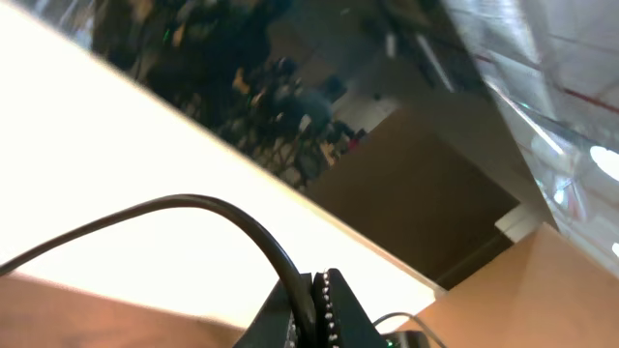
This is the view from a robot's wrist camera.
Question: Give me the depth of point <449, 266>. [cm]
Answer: Approx. 102.9 centimeters.

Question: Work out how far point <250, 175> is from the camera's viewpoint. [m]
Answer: Approx. 0.562 meters.

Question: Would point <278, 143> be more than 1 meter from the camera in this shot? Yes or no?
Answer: No.

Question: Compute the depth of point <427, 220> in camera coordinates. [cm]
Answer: Approx. 85.6 centimeters.

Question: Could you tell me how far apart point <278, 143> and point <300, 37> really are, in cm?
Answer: Approx. 19.1 centimeters.

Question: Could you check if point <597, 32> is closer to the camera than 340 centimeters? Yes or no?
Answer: Yes.

